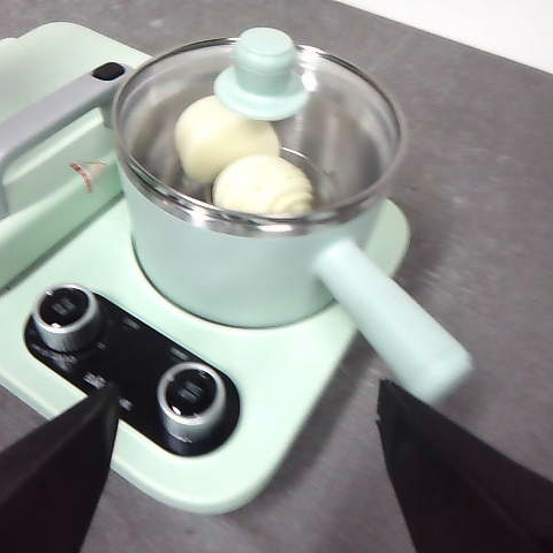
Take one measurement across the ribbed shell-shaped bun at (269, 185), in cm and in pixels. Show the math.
Actual size: about 5.6 cm
Opposite edges: (214, 185), (311, 185)
Size in pixels = 311 - 214 = 97 px
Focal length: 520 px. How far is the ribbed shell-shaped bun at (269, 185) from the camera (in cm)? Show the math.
Distance from the camera = focal length * actual size / size in pixels = 520 * 5.6 / 97 = 30.0 cm
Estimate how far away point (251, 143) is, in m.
0.313
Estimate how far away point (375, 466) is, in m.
0.314
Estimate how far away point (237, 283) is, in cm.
27.1
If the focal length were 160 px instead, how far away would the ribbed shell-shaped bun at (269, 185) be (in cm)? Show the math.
Distance from the camera = focal length * actual size / size in pixels = 160 * 5.6 / 97 = 9.2 cm
